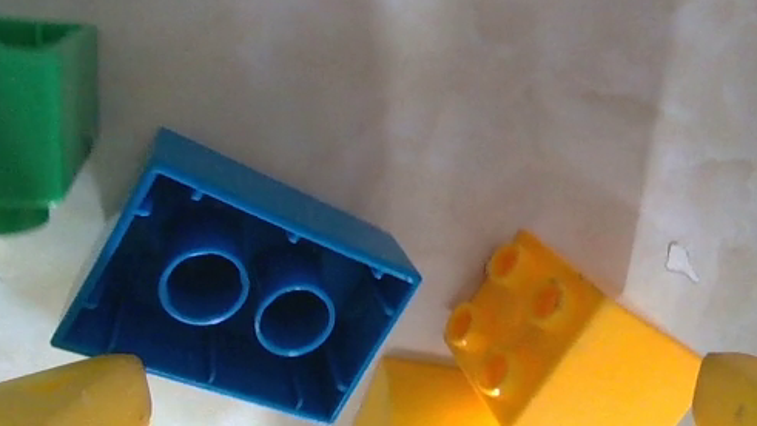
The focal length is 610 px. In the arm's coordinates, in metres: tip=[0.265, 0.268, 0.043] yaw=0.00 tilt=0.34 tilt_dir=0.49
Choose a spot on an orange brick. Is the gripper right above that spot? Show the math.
Orange brick: pixel (572, 372)
Spot straight below the gripper: (396, 333)
Offset right in the picture ≈ 0.031 m
Offset up in the picture ≈ -0.009 m
Picture right, in the arm's axes = (cos(yaw), sin(yaw)) = (cos(0.00), sin(0.00)) = (1.000, 0.000)
Picture up, in the arm's axes = (-sin(yaw), cos(yaw)) = (0.000, 1.000)
Move = offset right × picture right + offset up × picture up = 0.031 × (1.000, 0.000) + (-0.009) × (0.000, 1.000) = (0.031, -0.009) m
Target = tip + move = (0.265, 0.268) + (0.031, -0.009) = (0.296, 0.259) m
Length of the move = √(0.031² + (-0.009)²) = 0.032 m
Lined up (within 0.02 m)? 0.032 ≥ 0.02, so no
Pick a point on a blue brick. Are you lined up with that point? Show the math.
Blue brick: pixel (241, 295)
Spot straight below the gripper: (396, 333)
Offset right in the picture ≈ -0.025 m
Offset up in the picture ≈ 0.010 m
Picture right, in the arm's axes = (cos(yaw), sin(yaw)) = (cos(0.00), sin(0.00)) = (1.000, 0.000)
Picture up, in the arm's axes = (-sin(yaw), cos(yaw)) = (0.000, 1.000)
Move = offset right × picture right + offset up × picture up = -0.025 × (1.000, 0.000) + 0.010 × (0.000, 1.000) = (-0.025, 0.010) m
Target = tip + move = (0.265, 0.268) + (-0.025, 0.010) = (0.240, 0.278) m
Length of the move = √((-0.025)² + 0.010²) = 0.027 m
Lined up (within 0.02 m)? 0.027 ≥ 0.02, so no
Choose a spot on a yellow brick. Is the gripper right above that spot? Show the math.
Yellow brick: pixel (427, 420)
Spot straight below the gripper: (396, 333)
Offset right in the picture ≈ 0.009 m
Offset up in the picture ≈ -0.028 m
Picture right, in the arm's axes = (cos(yaw), sin(yaw)) = (cos(0.00), sin(0.00)) = (1.000, 0.000)
Picture up, in the arm's axes = (-sin(yaw), cos(yaw)) = (0.000, 1.000)
Move = offset right × picture right + offset up × picture up = 0.009 × (1.000, 0.000) + (-0.028) × (0.000, 1.000) = (0.009, -0.028) m
Target = tip + move = (0.265, 0.268) + (0.009, -0.028) = (0.274, 0.240) m
Length of the move = √(0.009² + (-0.028)²) = 0.029 m
Lined up (within 0.02 m)? 0.029 ≥ 0.02, so no
